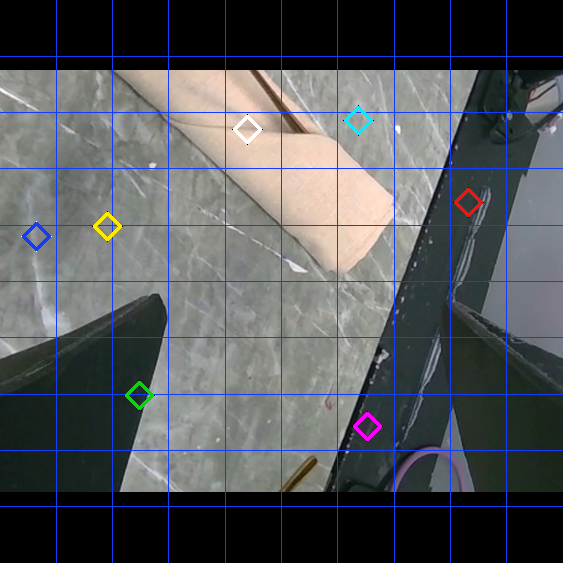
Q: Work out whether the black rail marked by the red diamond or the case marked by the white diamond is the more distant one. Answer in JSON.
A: {"result": "black rail"}
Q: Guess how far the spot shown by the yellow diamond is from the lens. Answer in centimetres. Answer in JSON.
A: {"result_cm": 33.1}
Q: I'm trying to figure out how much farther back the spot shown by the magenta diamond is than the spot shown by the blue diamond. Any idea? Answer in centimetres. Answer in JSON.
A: {"result_cm": 14.1}
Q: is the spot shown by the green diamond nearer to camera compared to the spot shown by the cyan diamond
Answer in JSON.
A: {"result": true}
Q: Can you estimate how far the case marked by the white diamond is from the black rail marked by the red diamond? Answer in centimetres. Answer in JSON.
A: {"result_cm": 28.5}
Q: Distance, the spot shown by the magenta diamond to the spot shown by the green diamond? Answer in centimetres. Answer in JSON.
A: {"result_cm": 35.2}
